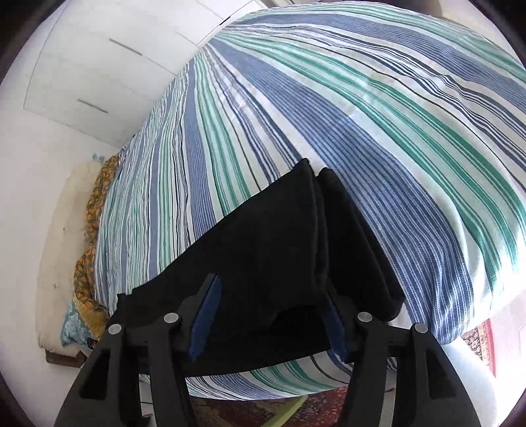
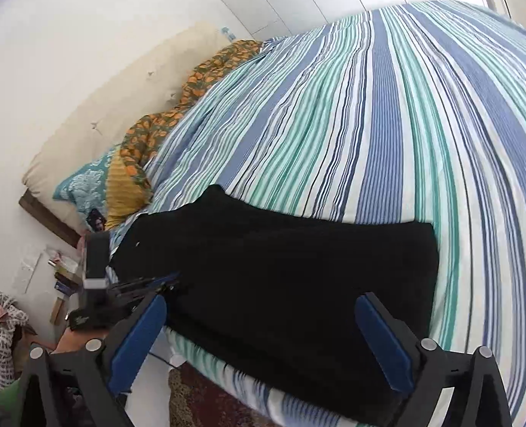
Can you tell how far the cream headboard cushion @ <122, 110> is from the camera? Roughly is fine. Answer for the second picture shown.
Somewhere near 0.95 m.
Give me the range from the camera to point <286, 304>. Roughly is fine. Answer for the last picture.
Somewhere near 0.21 m.
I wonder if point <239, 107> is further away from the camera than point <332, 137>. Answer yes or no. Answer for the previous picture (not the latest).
Yes
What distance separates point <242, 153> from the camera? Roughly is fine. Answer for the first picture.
0.27 m or so.
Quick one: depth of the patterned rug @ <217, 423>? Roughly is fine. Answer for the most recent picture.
Its depth is about 0.55 m.
